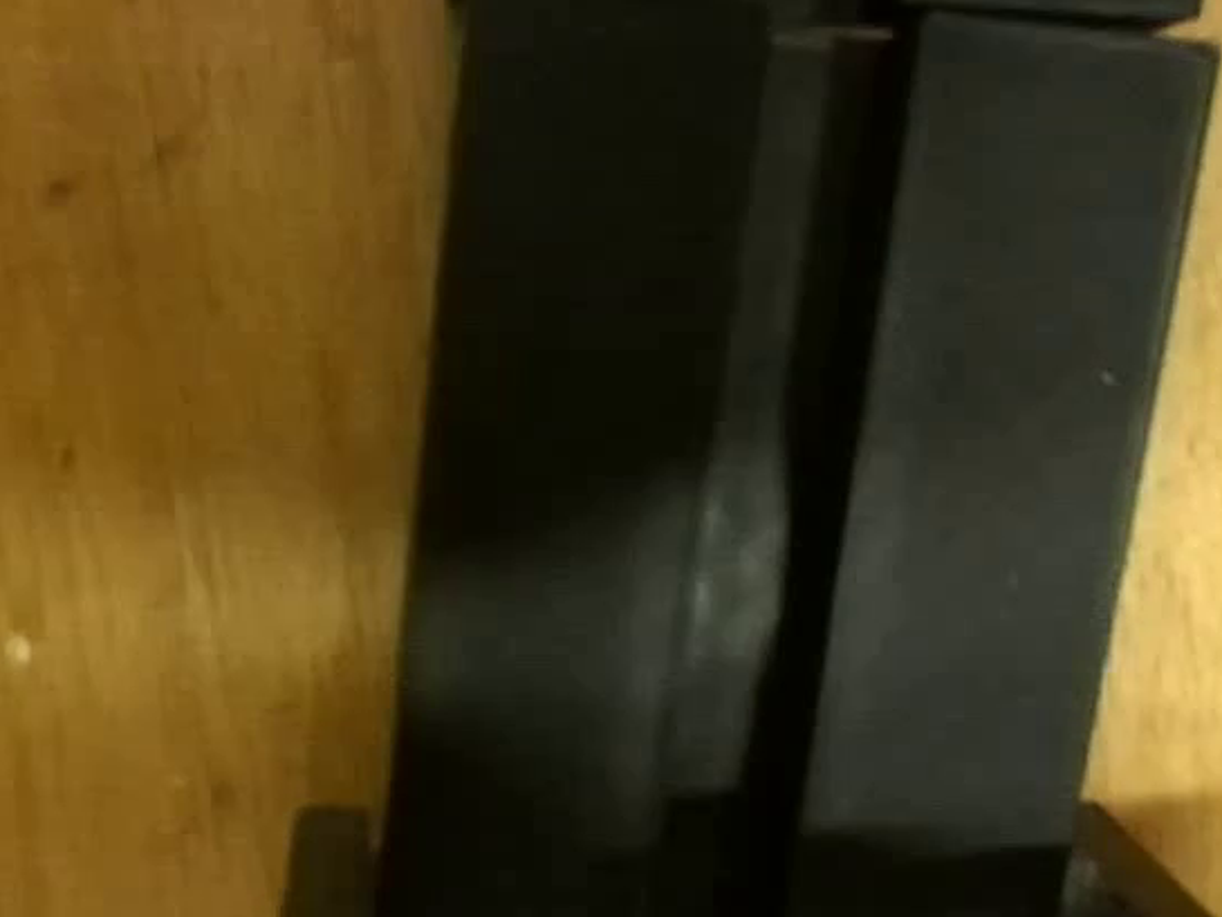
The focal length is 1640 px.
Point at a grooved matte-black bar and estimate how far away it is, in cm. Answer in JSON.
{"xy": [1052, 124], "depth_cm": 14.3}
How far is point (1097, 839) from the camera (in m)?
0.15
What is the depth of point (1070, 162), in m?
0.14
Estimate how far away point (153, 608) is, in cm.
16.3
